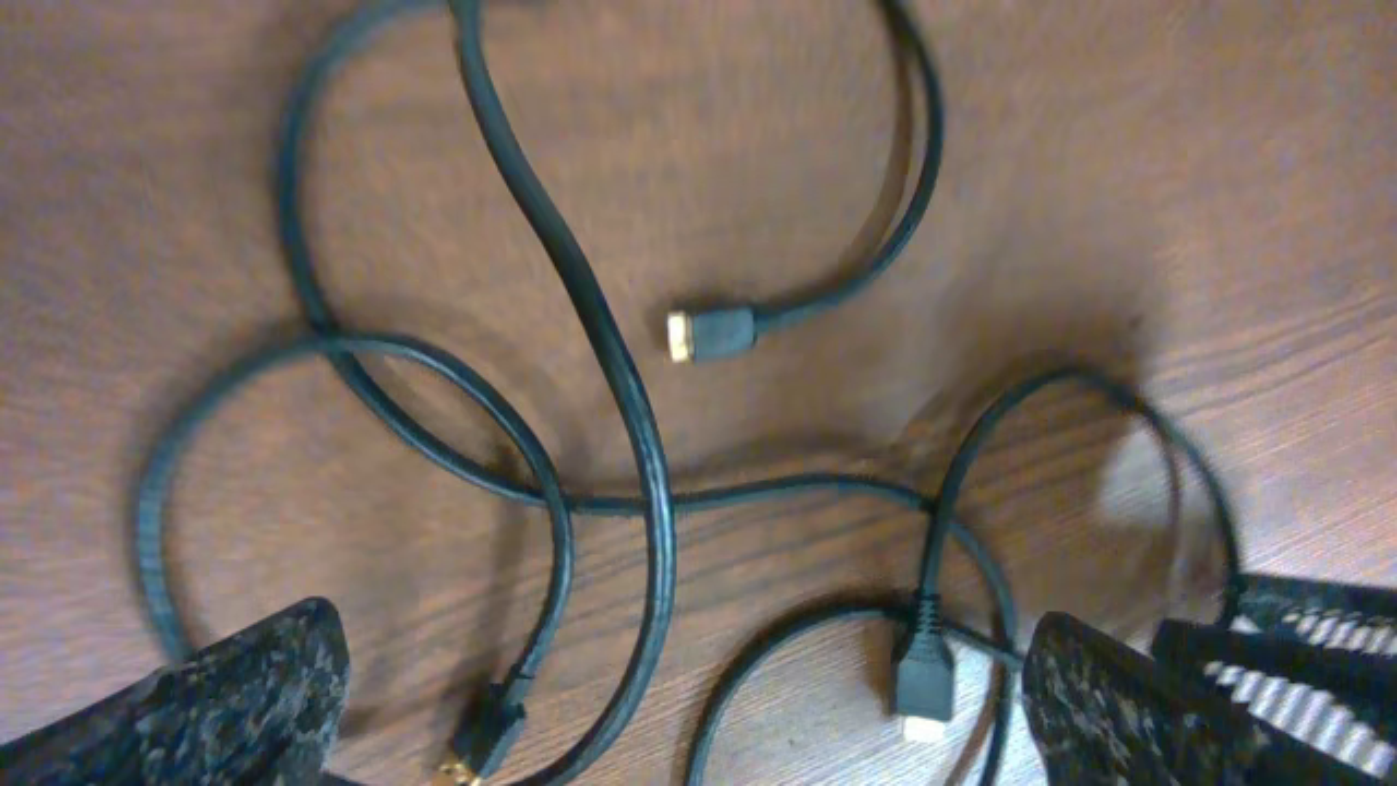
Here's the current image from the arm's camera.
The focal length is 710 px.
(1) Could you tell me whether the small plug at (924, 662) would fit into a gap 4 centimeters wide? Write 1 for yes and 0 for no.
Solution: 1
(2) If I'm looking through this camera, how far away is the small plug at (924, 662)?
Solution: around 23.5 centimeters
